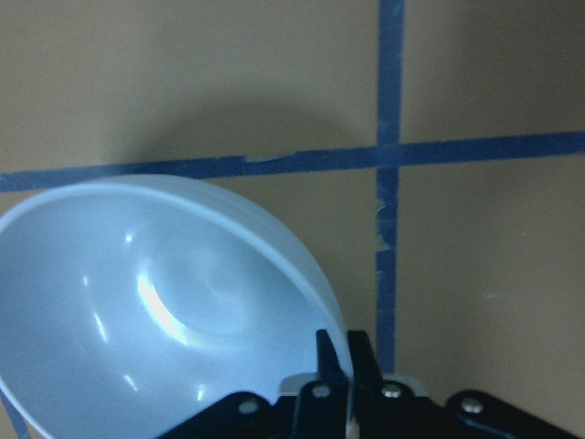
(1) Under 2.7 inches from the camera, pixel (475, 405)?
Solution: no
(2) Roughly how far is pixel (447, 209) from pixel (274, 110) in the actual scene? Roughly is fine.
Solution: 4 inches
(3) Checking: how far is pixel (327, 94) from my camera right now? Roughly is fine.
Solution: 7 inches
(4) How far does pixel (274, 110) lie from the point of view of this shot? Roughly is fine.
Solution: 7 inches
